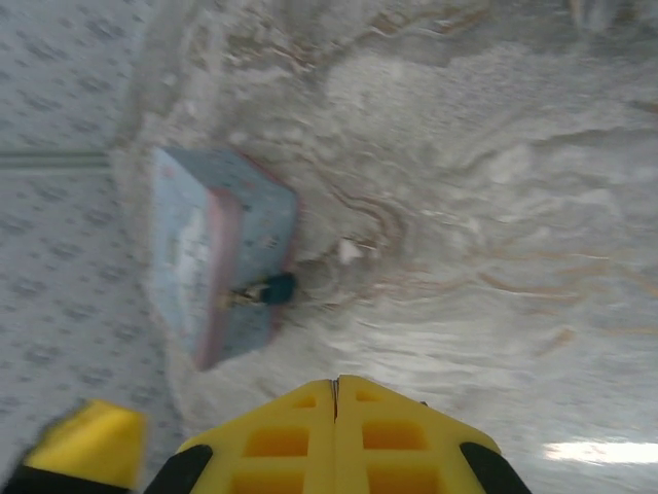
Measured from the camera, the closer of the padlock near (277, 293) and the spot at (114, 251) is the padlock near (277, 293).
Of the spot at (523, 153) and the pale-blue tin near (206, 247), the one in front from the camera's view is the spot at (523, 153).
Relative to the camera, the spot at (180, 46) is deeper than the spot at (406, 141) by 21 cm.
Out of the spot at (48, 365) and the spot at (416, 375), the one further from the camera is the spot at (48, 365).
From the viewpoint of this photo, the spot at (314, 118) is 31 cm away.
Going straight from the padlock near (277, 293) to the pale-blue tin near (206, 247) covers 8 cm.
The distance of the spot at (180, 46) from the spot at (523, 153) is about 42 cm.
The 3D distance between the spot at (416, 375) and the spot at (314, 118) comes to 20 cm.
